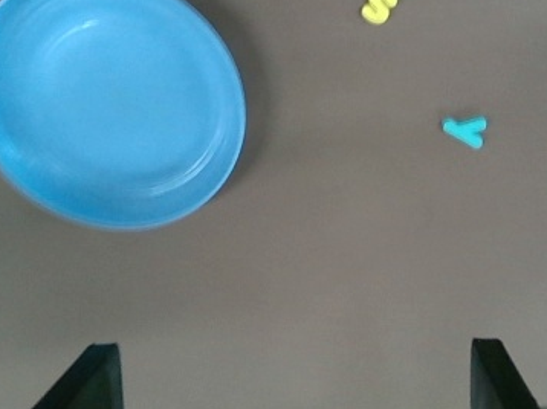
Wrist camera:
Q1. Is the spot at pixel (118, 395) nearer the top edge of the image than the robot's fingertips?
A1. No.

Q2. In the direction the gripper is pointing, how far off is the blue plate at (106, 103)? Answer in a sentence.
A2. The forward distance from the fingertips along the tool axis to the blue plate at (106, 103) is 283 mm.

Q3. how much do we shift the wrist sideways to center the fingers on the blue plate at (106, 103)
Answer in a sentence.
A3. Taken left-right from the claw, the blue plate at (106, 103) is located 162 mm to the left.

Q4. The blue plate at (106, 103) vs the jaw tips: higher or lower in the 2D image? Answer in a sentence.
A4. The blue plate at (106, 103) is higher in the 2D image.

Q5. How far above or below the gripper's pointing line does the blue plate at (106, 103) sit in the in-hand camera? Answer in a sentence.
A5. According to the wrist camera, the blue plate at (106, 103) sits relative to the claw's center line at 57 mm up.

